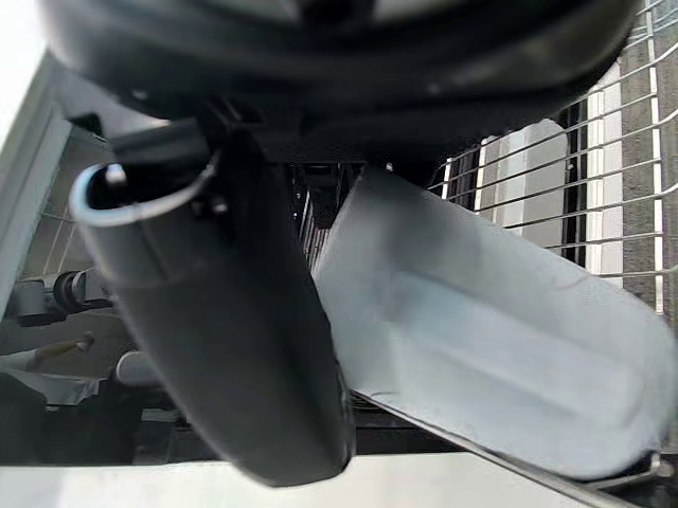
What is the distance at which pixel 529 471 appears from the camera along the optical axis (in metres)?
0.08

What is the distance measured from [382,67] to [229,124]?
0.02 meters

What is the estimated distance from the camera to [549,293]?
0.08 metres

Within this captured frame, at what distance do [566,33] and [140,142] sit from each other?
6.1 centimetres

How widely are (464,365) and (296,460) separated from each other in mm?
45

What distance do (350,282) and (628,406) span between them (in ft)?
0.24

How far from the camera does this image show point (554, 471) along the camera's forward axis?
82mm

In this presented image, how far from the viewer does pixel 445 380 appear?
78 millimetres

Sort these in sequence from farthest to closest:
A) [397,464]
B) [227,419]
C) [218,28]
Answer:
1. [397,464]
2. [227,419]
3. [218,28]

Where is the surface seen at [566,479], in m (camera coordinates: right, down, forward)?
(0.058, 0.058, 0.084)

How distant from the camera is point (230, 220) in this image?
0.152 feet

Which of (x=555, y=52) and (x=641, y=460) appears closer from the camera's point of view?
(x=555, y=52)

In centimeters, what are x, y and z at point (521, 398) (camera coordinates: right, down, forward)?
(4.3, 3.4, 7.8)

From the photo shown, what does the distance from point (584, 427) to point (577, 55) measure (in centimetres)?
8.2

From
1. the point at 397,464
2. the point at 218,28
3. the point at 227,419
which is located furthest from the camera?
the point at 397,464

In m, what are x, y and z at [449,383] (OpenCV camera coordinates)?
(0.025, 0.030, 0.078)

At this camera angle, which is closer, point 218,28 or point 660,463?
point 218,28

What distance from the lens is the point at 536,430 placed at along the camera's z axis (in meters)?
0.08

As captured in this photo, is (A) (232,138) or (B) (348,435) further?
(B) (348,435)

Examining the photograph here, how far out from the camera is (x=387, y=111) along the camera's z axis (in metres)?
0.05

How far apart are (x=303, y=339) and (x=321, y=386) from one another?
0.042 ft

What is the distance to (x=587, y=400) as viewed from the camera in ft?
0.26

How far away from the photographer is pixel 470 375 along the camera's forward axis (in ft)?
0.26
